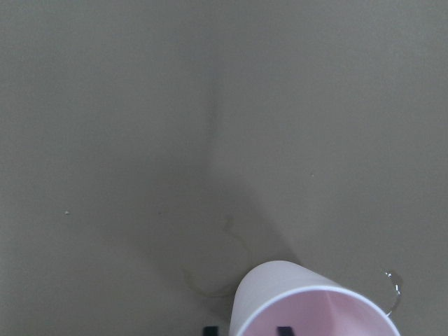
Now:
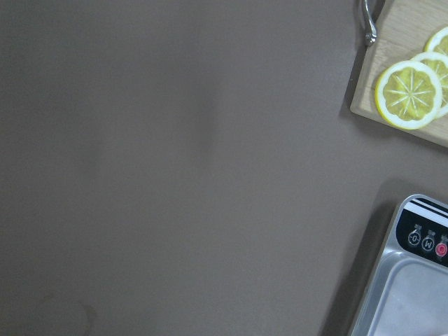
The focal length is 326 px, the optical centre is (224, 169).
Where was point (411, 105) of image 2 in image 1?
out of view
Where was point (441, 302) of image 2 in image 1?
out of view
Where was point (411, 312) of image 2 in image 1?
out of view
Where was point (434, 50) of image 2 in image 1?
out of view
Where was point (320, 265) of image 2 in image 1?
out of view
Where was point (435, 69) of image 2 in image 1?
out of view
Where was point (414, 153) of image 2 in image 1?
out of view
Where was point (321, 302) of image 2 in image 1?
out of view
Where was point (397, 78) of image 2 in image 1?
out of view
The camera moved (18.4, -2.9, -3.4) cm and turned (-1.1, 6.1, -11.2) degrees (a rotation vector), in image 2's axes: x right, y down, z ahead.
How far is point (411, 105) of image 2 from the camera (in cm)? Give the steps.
In image 1: out of view, so can't triangulate
Estimated depth ≈ 27.6 cm
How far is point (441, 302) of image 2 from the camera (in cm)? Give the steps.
In image 1: out of view, so can't triangulate
Estimated depth ≈ 26.9 cm
